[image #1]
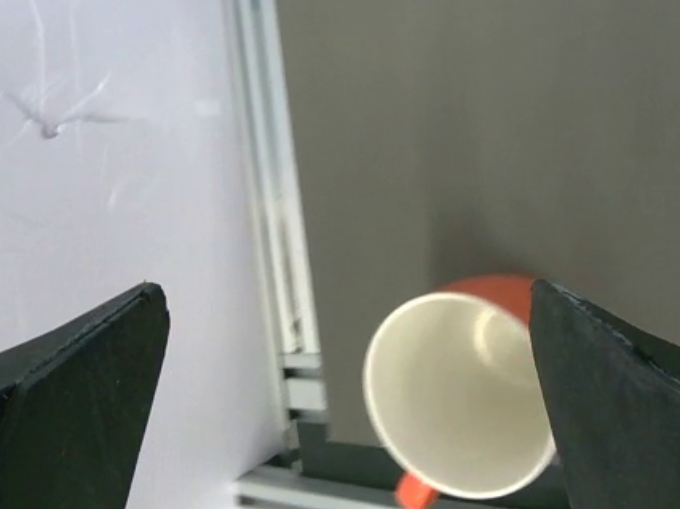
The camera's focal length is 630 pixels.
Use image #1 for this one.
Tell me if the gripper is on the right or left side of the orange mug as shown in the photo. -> Left.
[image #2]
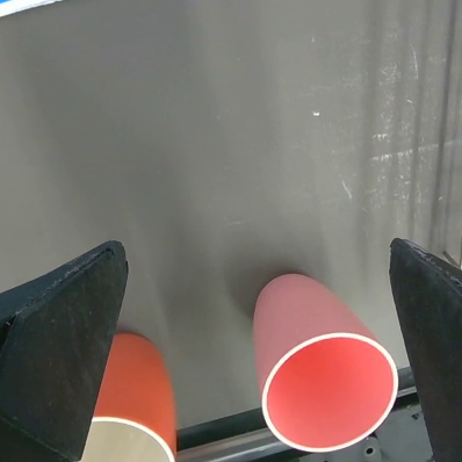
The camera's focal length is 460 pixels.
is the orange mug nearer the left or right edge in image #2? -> Left.
